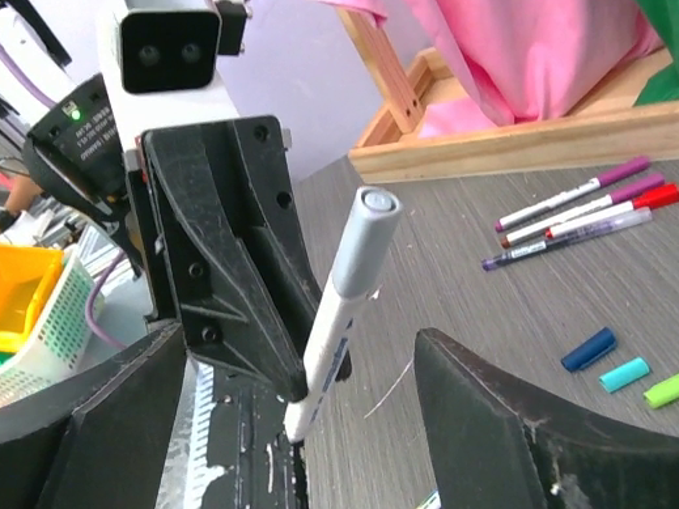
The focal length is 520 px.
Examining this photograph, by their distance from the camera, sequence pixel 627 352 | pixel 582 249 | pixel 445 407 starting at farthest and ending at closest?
1. pixel 582 249
2. pixel 627 352
3. pixel 445 407

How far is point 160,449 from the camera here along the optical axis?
0.393 feet

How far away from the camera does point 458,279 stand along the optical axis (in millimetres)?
506

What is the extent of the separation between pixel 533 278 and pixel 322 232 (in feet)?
1.00

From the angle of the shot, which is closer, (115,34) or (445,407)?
(445,407)

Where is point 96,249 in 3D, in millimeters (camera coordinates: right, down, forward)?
(-536, -12, 1098)

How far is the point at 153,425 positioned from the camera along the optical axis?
11.5 cm

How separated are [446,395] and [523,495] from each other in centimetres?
4.0

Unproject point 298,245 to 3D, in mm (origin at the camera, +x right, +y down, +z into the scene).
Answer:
(-17, -4, 212)

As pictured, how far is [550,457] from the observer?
68mm

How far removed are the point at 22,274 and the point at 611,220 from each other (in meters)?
0.85

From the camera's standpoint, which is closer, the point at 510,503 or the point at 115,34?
the point at 510,503

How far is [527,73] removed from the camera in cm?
55.5

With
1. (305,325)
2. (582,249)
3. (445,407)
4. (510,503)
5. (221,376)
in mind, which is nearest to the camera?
(510,503)

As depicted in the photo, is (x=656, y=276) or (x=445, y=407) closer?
(x=445, y=407)

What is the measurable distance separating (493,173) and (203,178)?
1.462 ft

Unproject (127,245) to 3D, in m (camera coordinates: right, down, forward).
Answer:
(-0.141, -0.006, 0.334)

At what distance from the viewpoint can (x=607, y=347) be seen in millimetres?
382

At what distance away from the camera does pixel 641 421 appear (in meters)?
0.34

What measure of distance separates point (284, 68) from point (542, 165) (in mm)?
419

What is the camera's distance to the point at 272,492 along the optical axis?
0.44 metres

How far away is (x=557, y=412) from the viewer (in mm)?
83

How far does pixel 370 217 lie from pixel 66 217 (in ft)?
4.76
